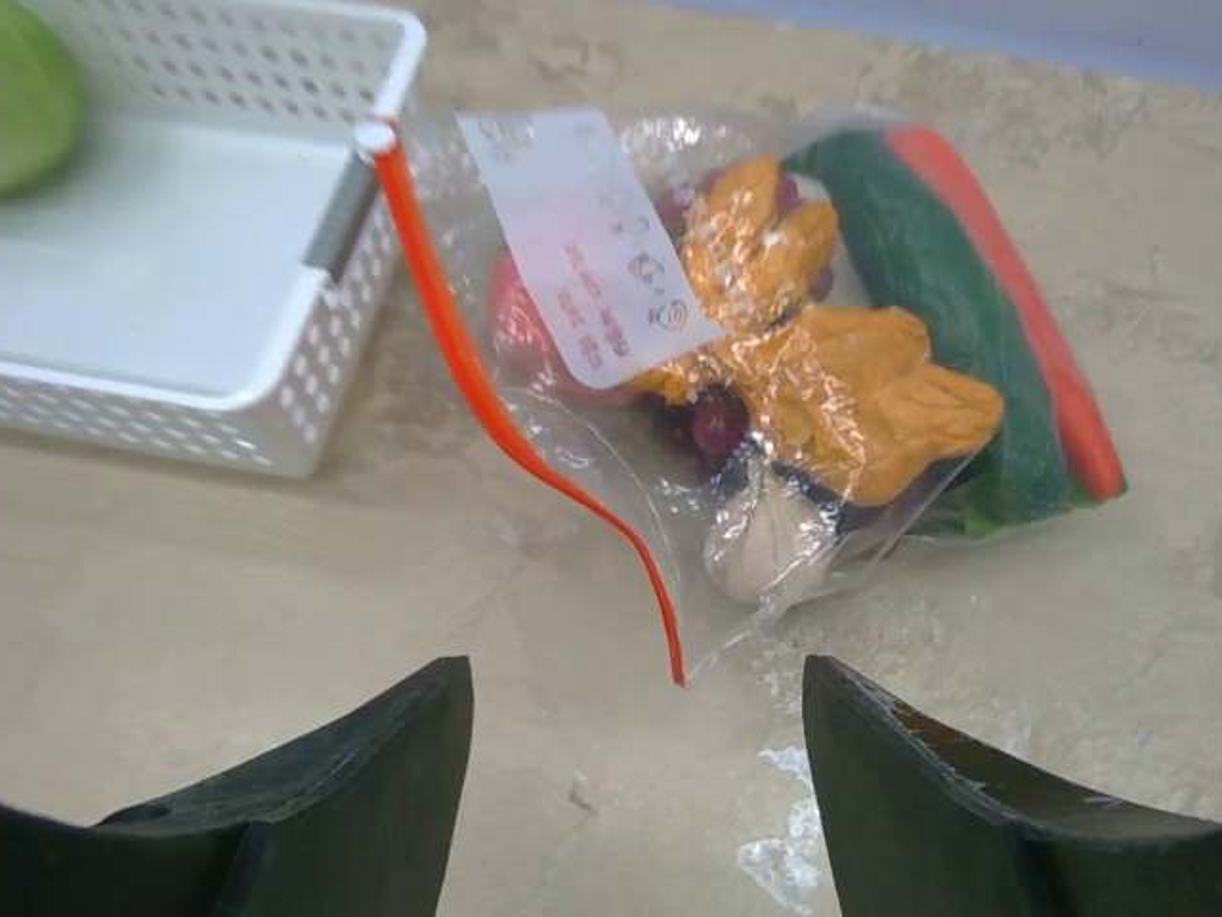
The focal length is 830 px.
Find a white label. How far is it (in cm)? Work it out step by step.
Pixel: (590, 247)
Endpoints: (517, 265), (647, 196)
Apparent span = √((647 − 517)² + (265 − 196)²) = 147 px
Real span ≈ 5.2 cm
Distance from the camera = focal length × real span / apparent span = 830 × 5.2 / 147 = 29.4 cm
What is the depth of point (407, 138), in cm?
34.9
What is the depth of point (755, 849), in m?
0.31
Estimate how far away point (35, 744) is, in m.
0.32
